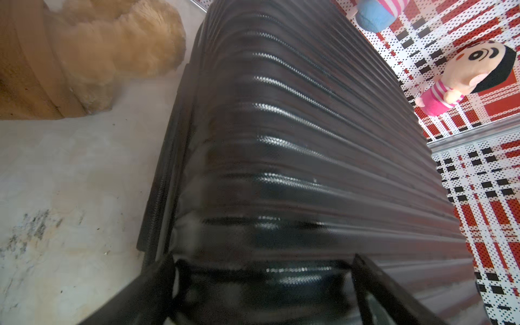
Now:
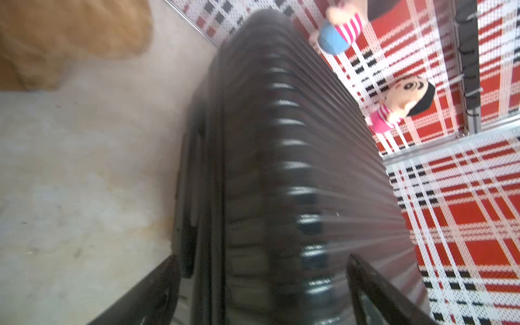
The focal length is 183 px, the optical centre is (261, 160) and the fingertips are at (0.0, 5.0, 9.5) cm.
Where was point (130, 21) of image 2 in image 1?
[163, 37]
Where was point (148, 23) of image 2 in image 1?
[180, 36]
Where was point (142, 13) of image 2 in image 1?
[174, 27]
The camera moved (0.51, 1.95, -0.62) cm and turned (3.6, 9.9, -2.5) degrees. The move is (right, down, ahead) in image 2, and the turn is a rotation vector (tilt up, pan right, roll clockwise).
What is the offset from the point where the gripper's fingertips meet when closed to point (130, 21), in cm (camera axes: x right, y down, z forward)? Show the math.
In image 1: (163, 37)
Lens distortion: small, but non-square pixels can throw off triangulation
Depth ≈ 19.2 cm
Right of the camera ≈ -13.9 cm
Down from the camera ≈ -13.7 cm
Offset = (right, down, depth) − fingertips = (-13.9, -13.7, 19.2) − (0.0, 5.0, 9.5) = (-13.9, -18.7, 9.7) cm
Between the fingers? no
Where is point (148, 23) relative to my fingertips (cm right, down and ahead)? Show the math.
In image 1: (180, 36)
Lens distortion: small
With the camera's turn undone = (180, 36) rotated by (-3.6, -9.9, 2.5) degrees = (149, 37)
Parallax in y = 37 − 23 = 14 px
Pixels from centre = 37 − 160 = -123 px
Depth = (focal length × move down − pixels from centre × move ahead) ÷ parallax = (183 × 1.95 − (-123) × (-0.62)) ÷ 14 = (356.85 − 76.26) ÷ 14 = 280.59 ÷ 14 = 20.0 cm
Right of the camera ≈ -12.5 cm
Down from the camera ≈ -14.1 cm
Offset = (right, down, depth) − fingertips = (-12.5, -14.1, 20.0) − (0.0, 5.0, 9.5) = (-12.5, -19.1, 10.5) cm
Between the fingers? no
